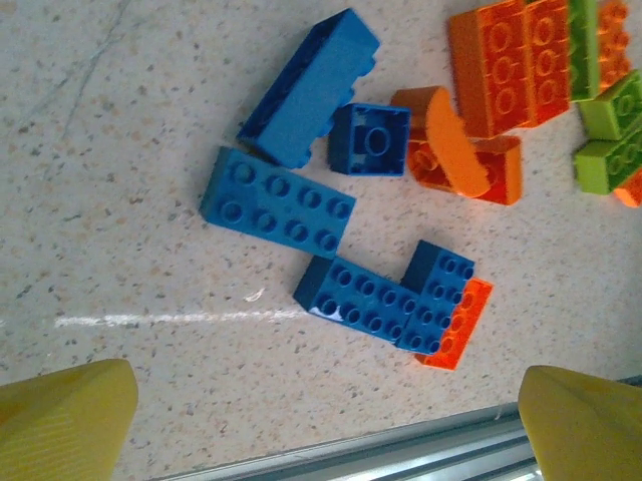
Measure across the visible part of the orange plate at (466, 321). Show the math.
True span: about 6.7 cm
Opposite edges: (431, 367), (491, 284)
Apparent span = sqrt((491 - 431)^2 + (367 - 284)^2) = 102 px
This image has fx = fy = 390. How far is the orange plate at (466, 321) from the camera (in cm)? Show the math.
Distance from the camera = focal length * true span / apparent span = 390 * 6.7 / 102 = 25.6 cm
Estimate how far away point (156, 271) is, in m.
0.172
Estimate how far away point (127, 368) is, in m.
0.091
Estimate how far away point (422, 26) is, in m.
0.197
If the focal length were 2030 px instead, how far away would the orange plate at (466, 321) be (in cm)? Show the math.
Distance from the camera = focal length * true span / apparent span = 2030 * 6.7 / 102 = 133.3 cm
